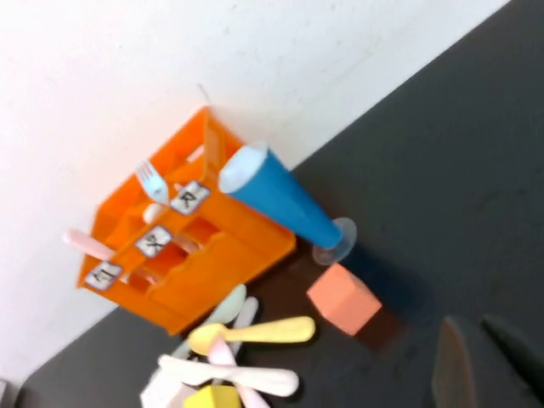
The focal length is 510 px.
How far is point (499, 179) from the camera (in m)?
0.409
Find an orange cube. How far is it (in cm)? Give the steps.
Pixel: (343, 298)
Opposite edges: (319, 276), (366, 323)
Size in the image = √((366 - 319)² + (323 - 276)²) = 66 px
Real size ≈ 5.4 cm
Depth = focal length × real size / size in the image = 510 × 5.4 / 66 = 41.7 cm
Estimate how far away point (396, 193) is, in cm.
48.6
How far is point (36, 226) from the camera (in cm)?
68.5
